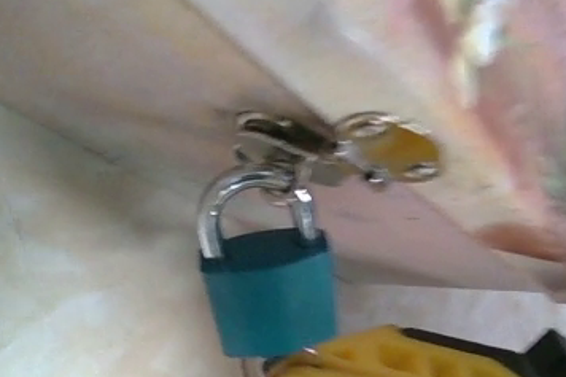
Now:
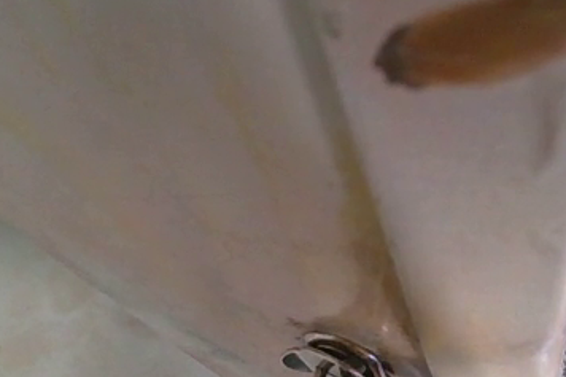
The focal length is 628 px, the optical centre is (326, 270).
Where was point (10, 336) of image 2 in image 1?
out of view
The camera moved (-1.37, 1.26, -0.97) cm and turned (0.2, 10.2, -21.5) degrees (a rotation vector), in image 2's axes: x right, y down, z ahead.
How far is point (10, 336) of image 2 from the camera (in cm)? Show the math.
Same point in image 1: out of view, so can't triangulate
Depth ≈ 14.8 cm
